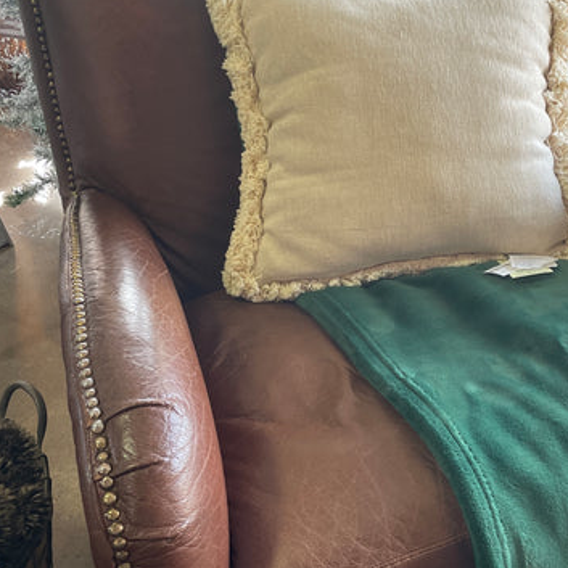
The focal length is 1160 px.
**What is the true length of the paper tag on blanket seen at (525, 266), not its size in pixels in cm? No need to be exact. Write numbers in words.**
Ten centimetres.

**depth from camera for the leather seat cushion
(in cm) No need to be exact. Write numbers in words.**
One hundred twenty-nine centimetres.

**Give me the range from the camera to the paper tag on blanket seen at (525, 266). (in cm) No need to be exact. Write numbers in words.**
One hundred sixty centimetres.

